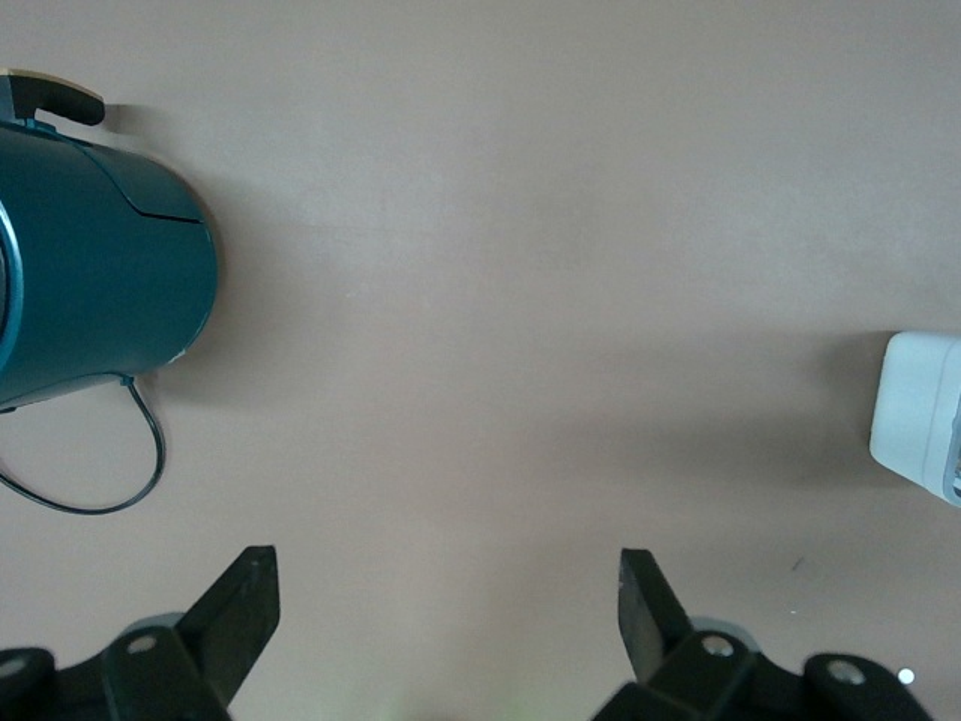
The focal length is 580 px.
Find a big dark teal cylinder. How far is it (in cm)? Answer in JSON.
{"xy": [108, 269], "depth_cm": 44.6}
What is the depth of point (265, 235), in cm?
59.9
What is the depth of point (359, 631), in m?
0.656
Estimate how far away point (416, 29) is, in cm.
56.6
